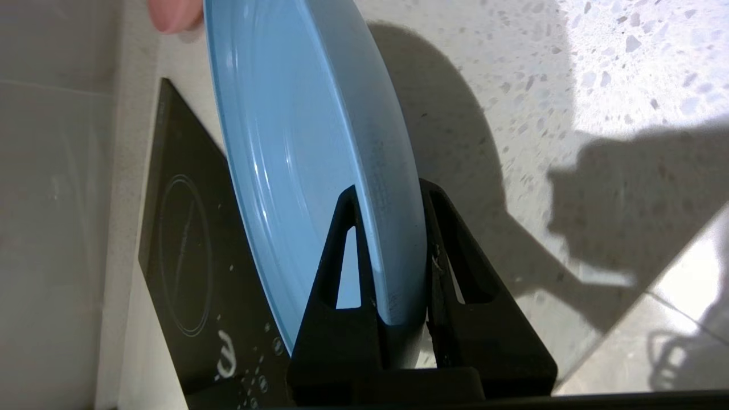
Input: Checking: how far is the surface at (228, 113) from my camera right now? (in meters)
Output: It's about 0.222 m away.
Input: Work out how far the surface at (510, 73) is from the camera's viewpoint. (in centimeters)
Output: The depth is 16.3 cm.
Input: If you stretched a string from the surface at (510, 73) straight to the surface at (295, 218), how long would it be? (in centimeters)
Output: I'd say 13.2 cm.
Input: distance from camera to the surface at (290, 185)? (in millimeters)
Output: I'd estimate 211 mm.
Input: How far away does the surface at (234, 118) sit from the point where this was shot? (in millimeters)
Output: Estimated at 223 mm.
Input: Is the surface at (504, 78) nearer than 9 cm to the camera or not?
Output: No.
